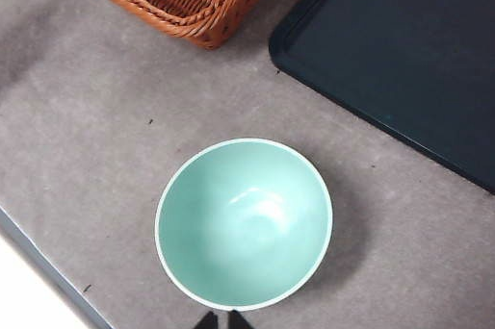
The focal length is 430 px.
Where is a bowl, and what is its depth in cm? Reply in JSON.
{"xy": [243, 224], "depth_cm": 34.4}
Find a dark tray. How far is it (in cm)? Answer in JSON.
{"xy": [425, 79], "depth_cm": 33.8}
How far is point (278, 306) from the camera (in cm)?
32.0
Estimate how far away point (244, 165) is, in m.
0.331
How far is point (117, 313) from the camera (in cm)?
34.8
